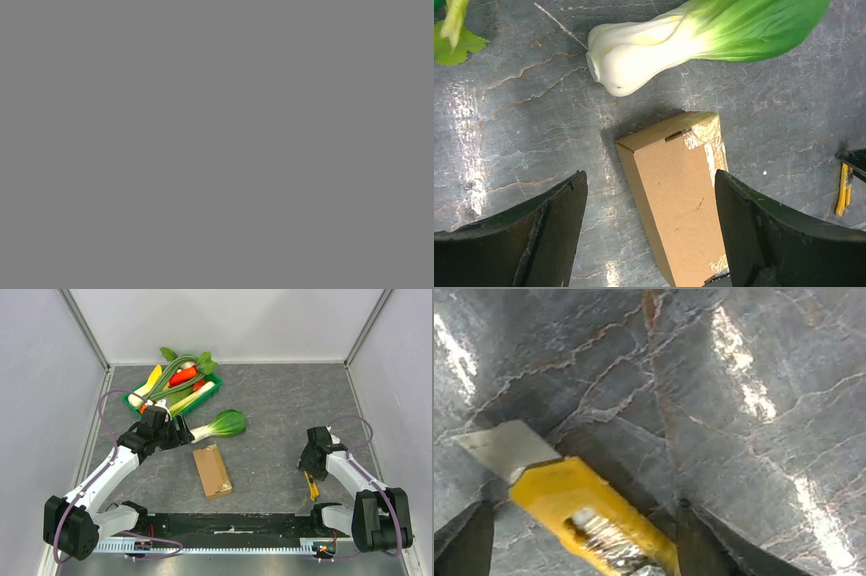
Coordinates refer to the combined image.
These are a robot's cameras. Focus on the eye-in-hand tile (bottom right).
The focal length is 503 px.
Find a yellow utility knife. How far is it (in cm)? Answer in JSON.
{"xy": [569, 497], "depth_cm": 13.5}
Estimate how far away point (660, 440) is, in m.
0.139
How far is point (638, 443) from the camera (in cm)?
13.9
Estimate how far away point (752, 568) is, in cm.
9.3
